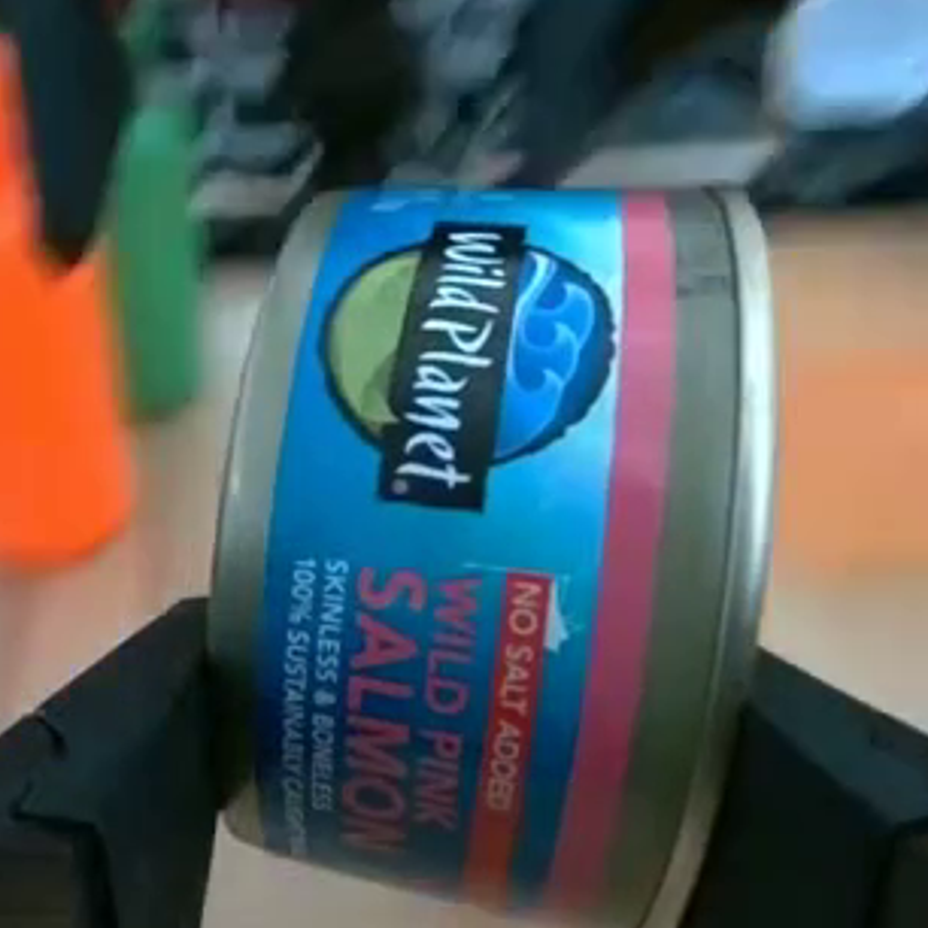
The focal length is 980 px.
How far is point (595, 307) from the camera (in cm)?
8.3
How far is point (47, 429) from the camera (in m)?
0.353
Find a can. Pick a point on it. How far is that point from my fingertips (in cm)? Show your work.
Where the fingertips would meet: pixel (415, 630), depth: about 10.9 cm
Can: pixel (498, 501), depth: about 7.9 cm
Ahead = object depth - fingertip depth = 7.9 - 10.9 = -3.0 cm
Right of the fingertips: about 0.4 cm
Down from the fingertips: about -1.5 cm
Total distance = sqrt(ahead^2 + right^2 + down^2) = sqrt((-3.0)^2 + 0.4^2 + (-1.5)^2) = 3.4 cm
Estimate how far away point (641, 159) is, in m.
0.795
